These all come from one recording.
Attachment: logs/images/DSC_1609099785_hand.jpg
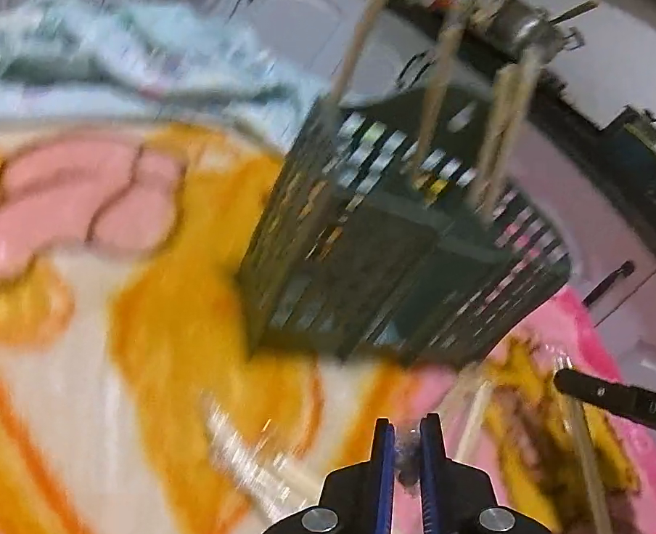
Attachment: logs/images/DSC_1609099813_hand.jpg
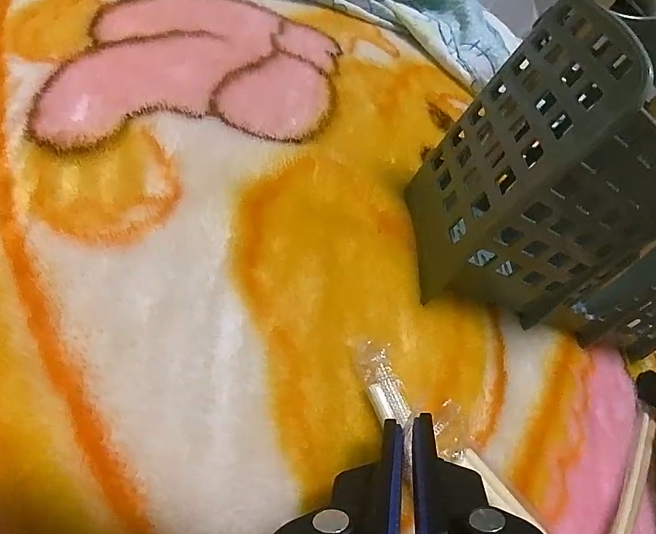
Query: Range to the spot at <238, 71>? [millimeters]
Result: 201
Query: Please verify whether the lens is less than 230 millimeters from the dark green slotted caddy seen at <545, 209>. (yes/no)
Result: yes
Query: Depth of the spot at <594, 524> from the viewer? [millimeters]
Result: 143
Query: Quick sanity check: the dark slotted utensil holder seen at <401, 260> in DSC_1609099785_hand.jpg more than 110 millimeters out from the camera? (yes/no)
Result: yes
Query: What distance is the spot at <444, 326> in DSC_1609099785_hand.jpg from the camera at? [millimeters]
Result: 267
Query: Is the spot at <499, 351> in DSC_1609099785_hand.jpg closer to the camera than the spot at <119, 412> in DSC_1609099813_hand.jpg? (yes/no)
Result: no
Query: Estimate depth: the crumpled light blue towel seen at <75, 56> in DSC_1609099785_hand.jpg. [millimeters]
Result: 319
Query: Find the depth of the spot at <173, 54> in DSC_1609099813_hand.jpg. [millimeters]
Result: 189
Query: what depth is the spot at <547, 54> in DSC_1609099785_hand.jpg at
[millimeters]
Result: 1091
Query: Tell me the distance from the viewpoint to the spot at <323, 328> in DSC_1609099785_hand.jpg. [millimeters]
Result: 242
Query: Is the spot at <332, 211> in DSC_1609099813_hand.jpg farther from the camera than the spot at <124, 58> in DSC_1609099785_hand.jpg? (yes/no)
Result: no
